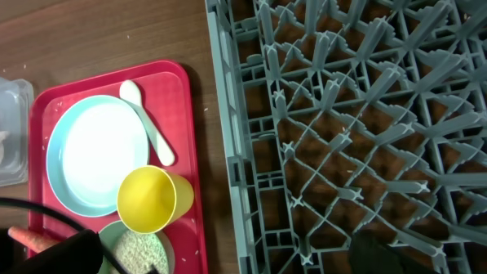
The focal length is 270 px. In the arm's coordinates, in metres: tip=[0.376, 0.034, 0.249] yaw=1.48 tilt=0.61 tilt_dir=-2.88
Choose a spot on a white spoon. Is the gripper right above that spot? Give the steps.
White spoon: pixel (129, 90)
Spot straight below the gripper: (270, 202)
Gap right in the picture ≈ -0.212 m
Gap up in the picture ≈ 0.162 m
Picture right, in the arm's axes = (cos(yaw), sin(yaw)) = (cos(1.48), sin(1.48)) = (0.091, 0.996)
Picture up, in the arm's axes = (-sin(yaw), cos(yaw)) = (-0.996, 0.091)
Move = gap right * picture right + gap up * picture up = -0.212 * (0.091, 0.996) + 0.162 * (-0.996, 0.091) = (-0.181, -0.196) m
Target = tip + move = (0.376, 0.034) + (-0.181, -0.196) = (0.195, -0.162) m
Distance to move = sqrt((-0.181)^2 + (-0.196)^2) = 0.267 m
Lined up (within 0.02 m)? 0.267 >= 0.02, so no
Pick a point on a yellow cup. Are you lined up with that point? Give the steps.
Yellow cup: pixel (156, 191)
Spot straight below the gripper: (270, 202)
Gap right in the picture ≈ -0.154 m
Gap up in the picture ≈ 0.010 m
Picture right, in the arm's axes = (cos(yaw), sin(yaw)) = (cos(1.48), sin(1.48)) = (0.091, 0.996)
Picture up, in the arm's axes = (-sin(yaw), cos(yaw)) = (-0.996, 0.091)
Move = gap right * picture right + gap up * picture up = -0.154 * (0.091, 0.996) + 0.010 * (-0.996, 0.091) = (-0.024, -0.152) m
Target = tip + move = (0.376, 0.034) + (-0.024, -0.152) = (0.352, -0.118) m
Distance to move = sqrt((-0.024)^2 + (-0.152)^2) = 0.154 m
Lined up (within 0.02 m)? 0.154 >= 0.02, so no
